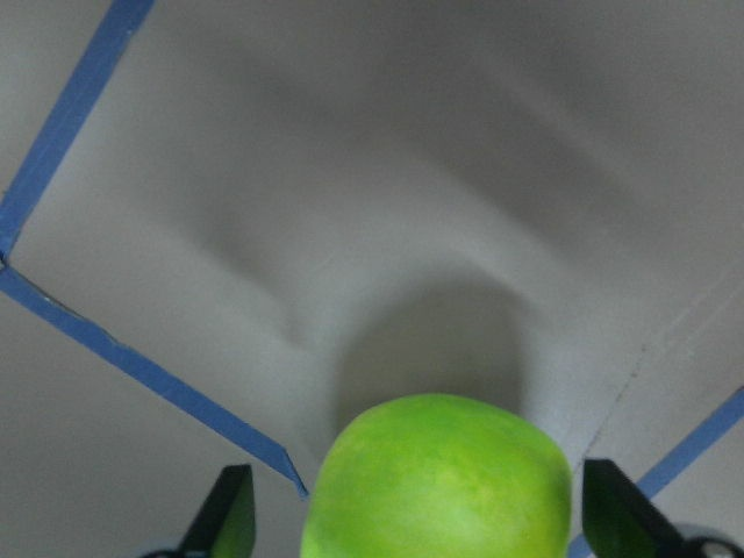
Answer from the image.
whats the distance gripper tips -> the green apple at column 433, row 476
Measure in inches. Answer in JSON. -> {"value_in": 0.4}
